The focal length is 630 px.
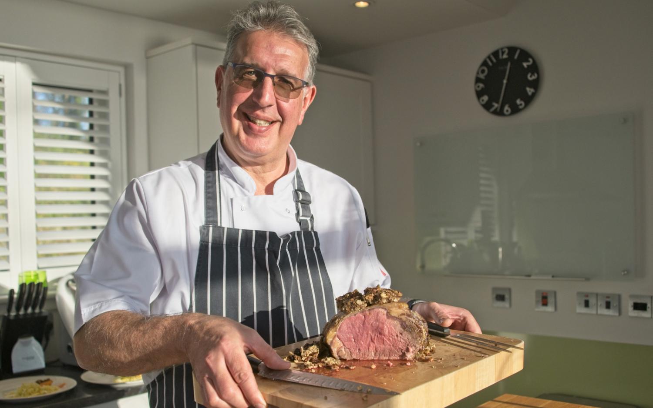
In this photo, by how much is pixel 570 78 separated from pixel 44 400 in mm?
2804

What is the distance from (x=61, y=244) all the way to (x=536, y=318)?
2.44 metres

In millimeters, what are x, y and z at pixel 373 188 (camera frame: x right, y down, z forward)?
(304, -99, 4047)

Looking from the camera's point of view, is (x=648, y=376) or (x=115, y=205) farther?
(x=648, y=376)

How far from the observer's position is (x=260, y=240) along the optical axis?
1.53 metres

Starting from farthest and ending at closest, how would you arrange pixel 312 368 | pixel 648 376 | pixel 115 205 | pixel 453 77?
pixel 453 77, pixel 648 376, pixel 115 205, pixel 312 368

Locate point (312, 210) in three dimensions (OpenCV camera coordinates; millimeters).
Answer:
(-37, 17, 1705)

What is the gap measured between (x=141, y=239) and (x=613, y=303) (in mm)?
2484

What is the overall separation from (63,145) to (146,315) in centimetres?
204

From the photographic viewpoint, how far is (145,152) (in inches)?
131

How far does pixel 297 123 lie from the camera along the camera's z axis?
1.60 meters

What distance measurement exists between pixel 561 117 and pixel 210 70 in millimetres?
1791

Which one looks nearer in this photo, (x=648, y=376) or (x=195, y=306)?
(x=195, y=306)

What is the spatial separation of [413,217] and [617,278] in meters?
1.23

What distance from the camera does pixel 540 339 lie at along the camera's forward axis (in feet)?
10.8

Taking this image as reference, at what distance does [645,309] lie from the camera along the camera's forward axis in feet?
9.68

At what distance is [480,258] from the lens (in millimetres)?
3490

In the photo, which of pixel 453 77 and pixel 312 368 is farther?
pixel 453 77

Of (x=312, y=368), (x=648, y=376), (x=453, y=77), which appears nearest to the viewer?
(x=312, y=368)

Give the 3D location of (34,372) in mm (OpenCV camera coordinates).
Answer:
(-1282, 743, 2764)

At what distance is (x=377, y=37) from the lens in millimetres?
3791

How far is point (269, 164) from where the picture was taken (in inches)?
62.9

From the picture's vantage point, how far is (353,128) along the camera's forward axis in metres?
3.95
